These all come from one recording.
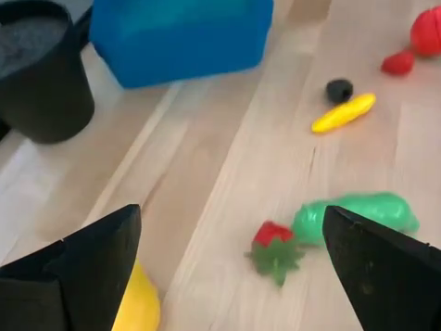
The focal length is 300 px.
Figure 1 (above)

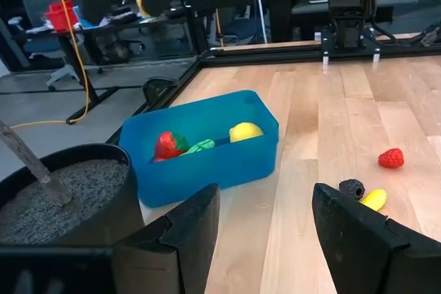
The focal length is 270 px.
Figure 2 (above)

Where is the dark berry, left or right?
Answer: Right.
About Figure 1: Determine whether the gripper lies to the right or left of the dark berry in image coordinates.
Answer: Left.
